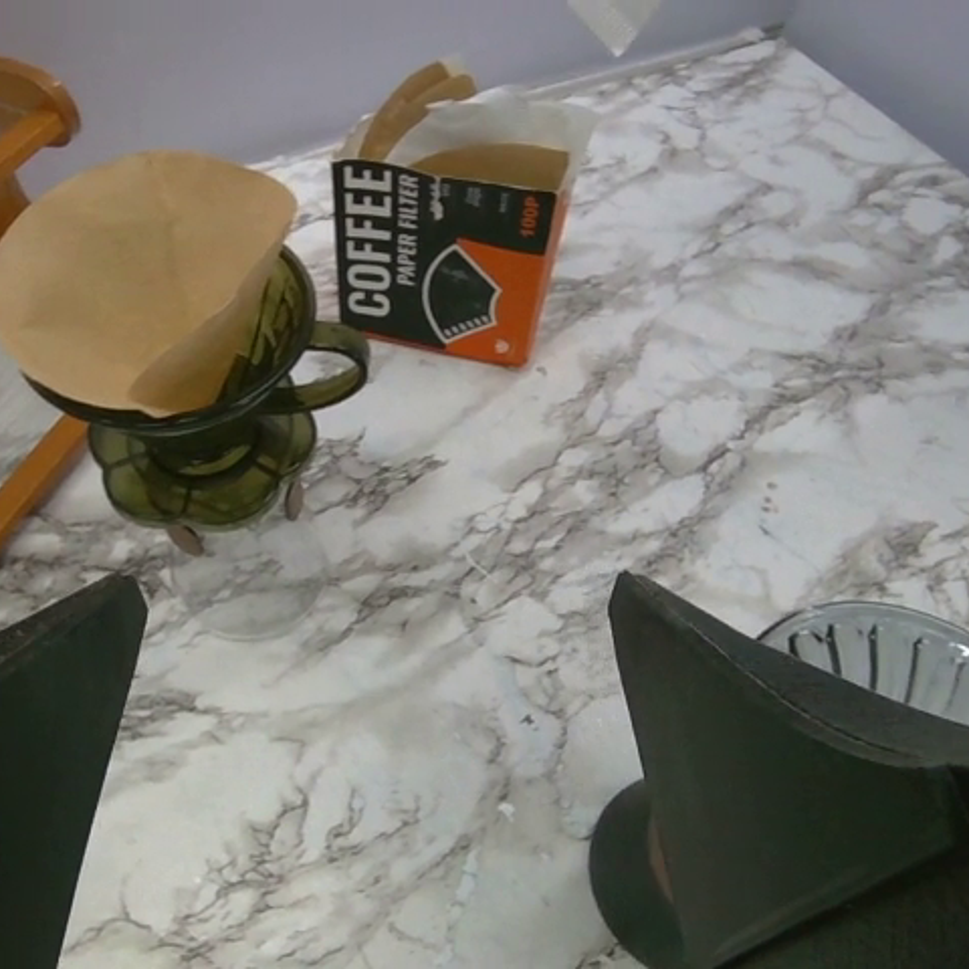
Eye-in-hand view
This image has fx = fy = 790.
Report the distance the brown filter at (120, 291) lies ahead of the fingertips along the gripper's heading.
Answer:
About 143 millimetres
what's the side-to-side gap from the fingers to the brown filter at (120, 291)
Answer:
Left 92 millimetres
